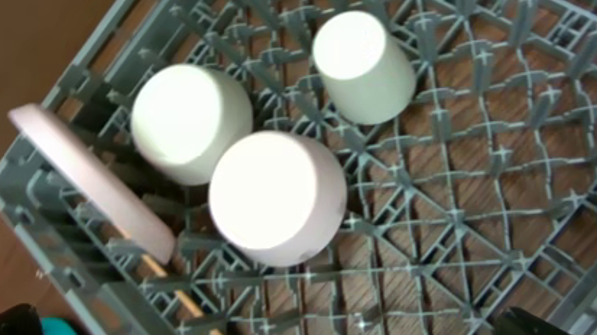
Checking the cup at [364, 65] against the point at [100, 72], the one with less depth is the cup at [364, 65].
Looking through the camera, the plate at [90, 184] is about 0.316 m away.
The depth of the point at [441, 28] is 0.445 m.
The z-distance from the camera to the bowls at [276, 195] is 0.371 m.
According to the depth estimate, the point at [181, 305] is 0.473 m from the camera.
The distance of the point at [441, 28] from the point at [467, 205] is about 0.166 m.
